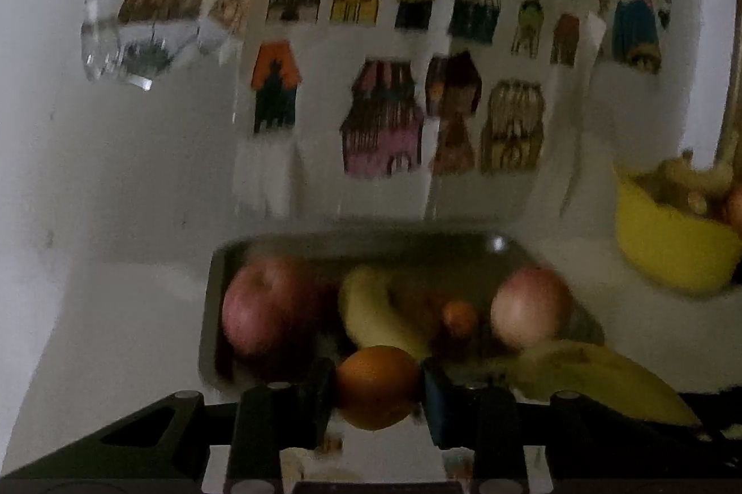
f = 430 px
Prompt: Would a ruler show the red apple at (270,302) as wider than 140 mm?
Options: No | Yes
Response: No

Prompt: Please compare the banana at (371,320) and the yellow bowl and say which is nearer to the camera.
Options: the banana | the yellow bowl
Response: the banana

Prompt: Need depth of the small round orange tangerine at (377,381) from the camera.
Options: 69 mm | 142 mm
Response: 142 mm

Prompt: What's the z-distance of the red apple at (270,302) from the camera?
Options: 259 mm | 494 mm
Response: 259 mm

